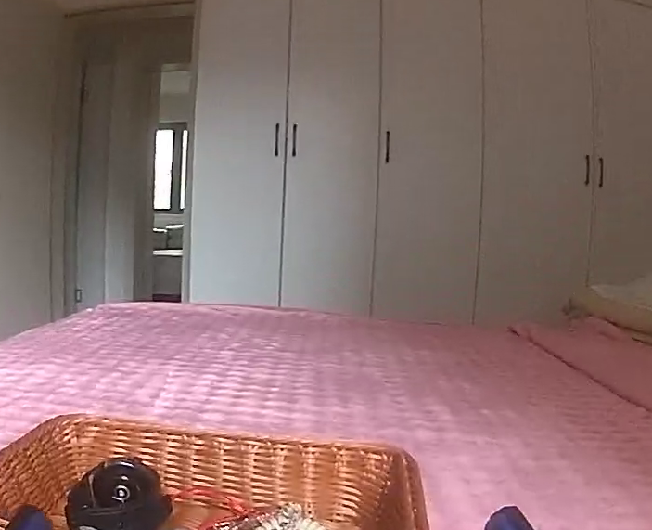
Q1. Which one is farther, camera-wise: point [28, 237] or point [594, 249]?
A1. Point [28, 237], I'd say.

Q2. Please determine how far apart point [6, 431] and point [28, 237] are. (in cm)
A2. approx 241 cm

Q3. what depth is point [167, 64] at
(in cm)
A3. That's 397 cm.

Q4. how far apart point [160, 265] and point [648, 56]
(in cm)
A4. Estimated: 399 cm.

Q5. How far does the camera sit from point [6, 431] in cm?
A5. The depth is 51 cm.

